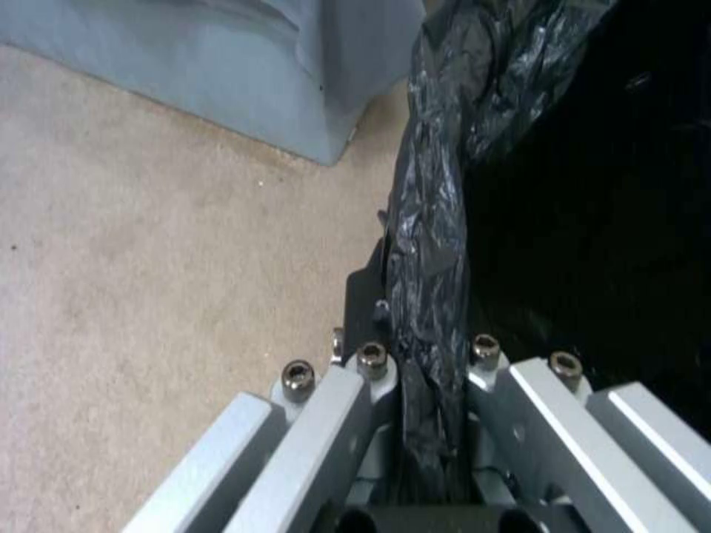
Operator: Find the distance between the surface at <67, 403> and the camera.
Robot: about 17.1 in
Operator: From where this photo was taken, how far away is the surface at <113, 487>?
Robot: about 15.4 in
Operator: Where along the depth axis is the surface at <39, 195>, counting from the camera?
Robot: about 23.1 in
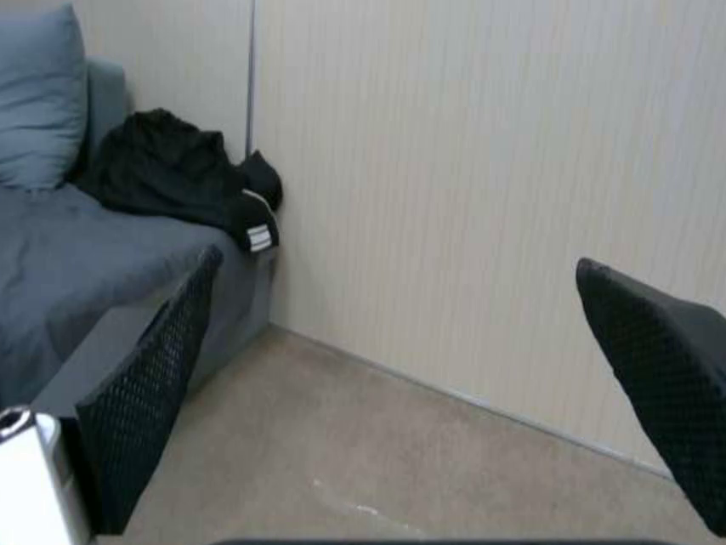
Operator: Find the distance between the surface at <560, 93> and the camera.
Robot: about 37.1 in
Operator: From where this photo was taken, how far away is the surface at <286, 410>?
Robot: about 39.7 in
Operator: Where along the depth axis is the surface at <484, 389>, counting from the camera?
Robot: about 43.4 in
